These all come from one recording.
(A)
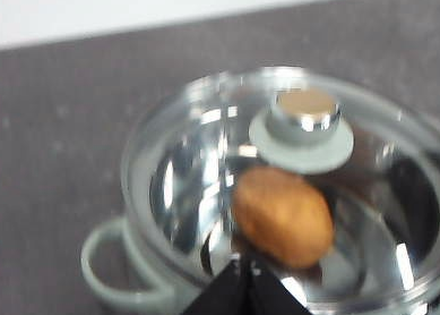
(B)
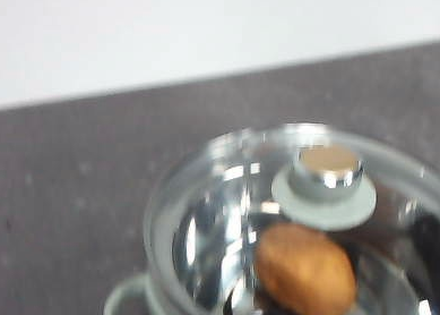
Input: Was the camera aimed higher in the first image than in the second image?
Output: no
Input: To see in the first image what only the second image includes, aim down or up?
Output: up
